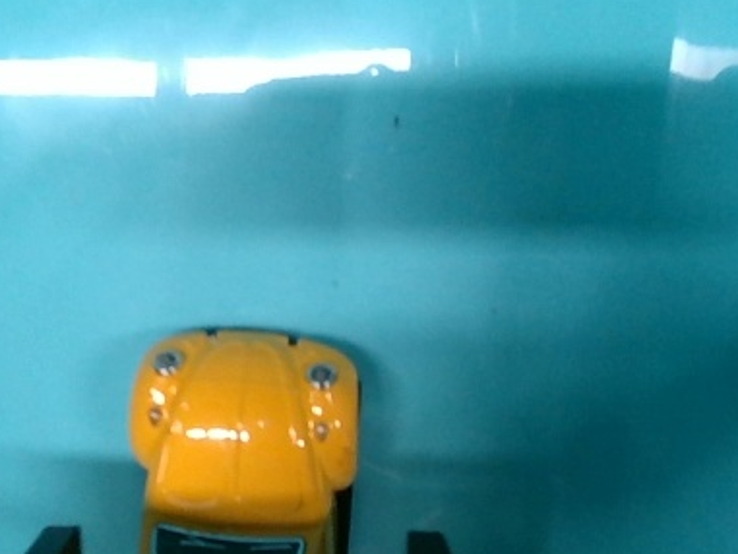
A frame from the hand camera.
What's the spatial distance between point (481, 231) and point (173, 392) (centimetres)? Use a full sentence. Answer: A straight line from point (481, 231) to point (173, 392) would be 7.4 cm long.
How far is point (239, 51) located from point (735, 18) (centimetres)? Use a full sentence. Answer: The estimated distance from point (735, 18) to point (239, 51) is 9.8 cm.
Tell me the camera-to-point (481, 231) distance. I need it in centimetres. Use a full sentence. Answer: In camera coordinates, point (481, 231) has a depth of 16.4 cm.
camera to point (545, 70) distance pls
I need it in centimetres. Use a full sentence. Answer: The depth of point (545, 70) is 15.7 cm.
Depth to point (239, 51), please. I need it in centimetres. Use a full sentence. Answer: Seen from the camera, point (239, 51) lies at a depth of 15.6 cm.
